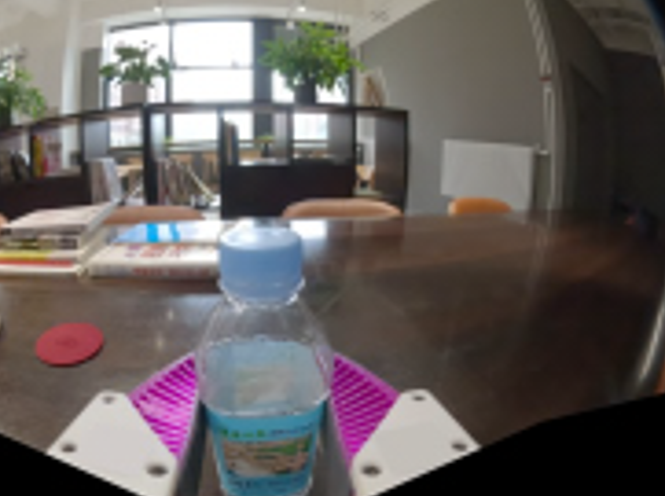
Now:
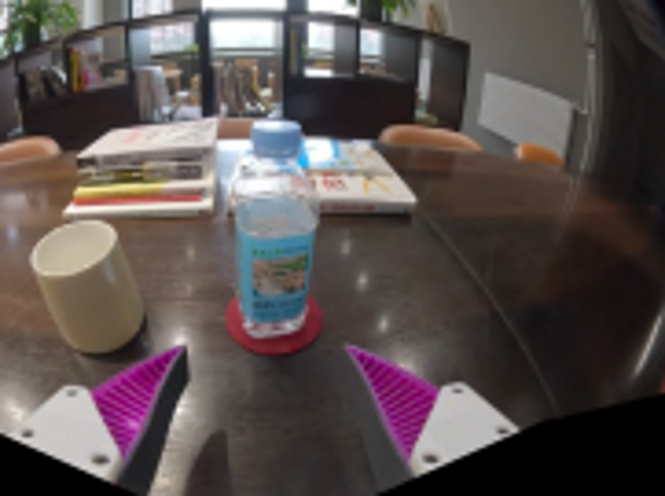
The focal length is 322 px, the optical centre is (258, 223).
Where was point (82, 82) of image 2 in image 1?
[43, 169]
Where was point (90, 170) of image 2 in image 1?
[6, 238]
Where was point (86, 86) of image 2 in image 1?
[46, 173]
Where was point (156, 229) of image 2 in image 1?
[37, 284]
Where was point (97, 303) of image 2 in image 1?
out of view
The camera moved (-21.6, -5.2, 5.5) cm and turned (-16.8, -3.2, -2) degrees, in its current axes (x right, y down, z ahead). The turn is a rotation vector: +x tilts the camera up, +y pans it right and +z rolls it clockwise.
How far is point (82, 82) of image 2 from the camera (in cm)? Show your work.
Match in image 1: (43, 169)
Lens distortion: too large to triangulate
Estimated depth ≈ 139.0 cm
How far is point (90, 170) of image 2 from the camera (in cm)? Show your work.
Match in image 1: (6, 238)
Lens distortion: too large to triangulate
Estimated depth ≈ 46.8 cm
